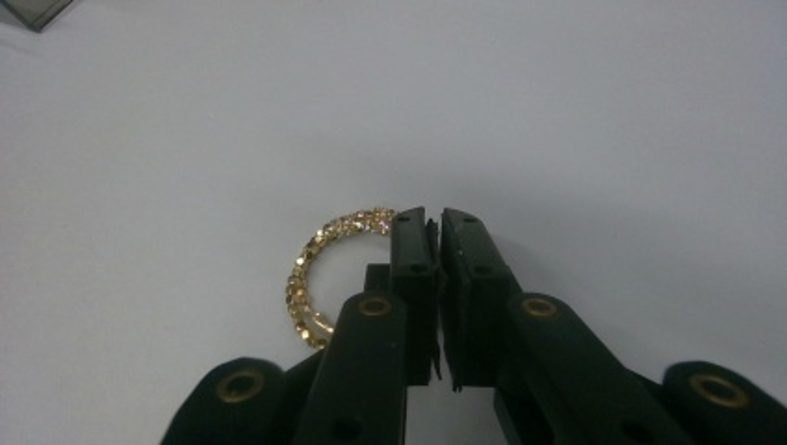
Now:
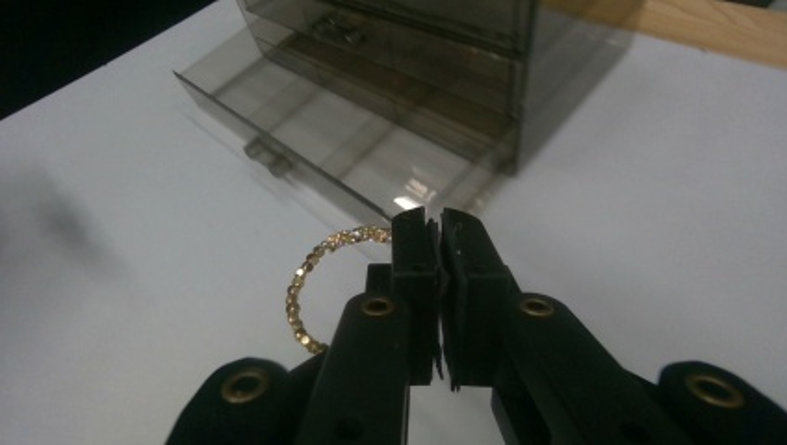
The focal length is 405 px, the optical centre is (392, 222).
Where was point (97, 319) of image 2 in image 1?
out of view
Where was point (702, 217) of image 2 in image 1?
out of view
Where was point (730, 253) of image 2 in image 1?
out of view
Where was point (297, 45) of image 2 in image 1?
out of view
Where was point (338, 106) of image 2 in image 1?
out of view
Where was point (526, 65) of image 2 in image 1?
out of view
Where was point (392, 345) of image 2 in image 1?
on the gripper
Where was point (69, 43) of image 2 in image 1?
out of view
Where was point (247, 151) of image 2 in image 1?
out of view
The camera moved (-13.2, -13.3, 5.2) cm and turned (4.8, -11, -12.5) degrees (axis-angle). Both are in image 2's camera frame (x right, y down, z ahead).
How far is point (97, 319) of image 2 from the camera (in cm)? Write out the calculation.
In image 1: out of view, so can't triangulate
Depth by eye: about 20.9 cm
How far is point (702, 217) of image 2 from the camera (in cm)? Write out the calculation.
In image 1: out of view, so can't triangulate
Depth by eye: about 18.6 cm
